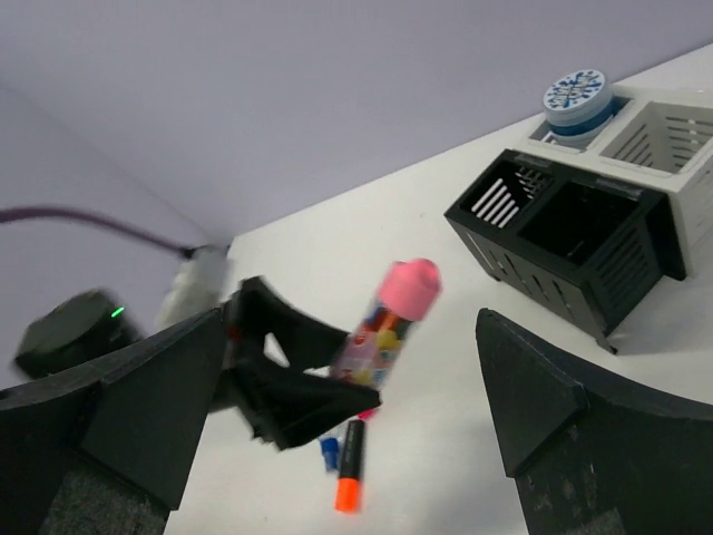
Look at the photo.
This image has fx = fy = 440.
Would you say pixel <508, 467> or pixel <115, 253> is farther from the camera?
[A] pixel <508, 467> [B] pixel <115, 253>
[B] pixel <115, 253>

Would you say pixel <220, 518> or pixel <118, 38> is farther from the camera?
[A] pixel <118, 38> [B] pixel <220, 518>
[A] pixel <118, 38>

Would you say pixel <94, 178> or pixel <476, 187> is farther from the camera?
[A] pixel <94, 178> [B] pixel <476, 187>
[A] pixel <94, 178>

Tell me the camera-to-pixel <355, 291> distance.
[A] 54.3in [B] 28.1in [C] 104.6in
[B] 28.1in

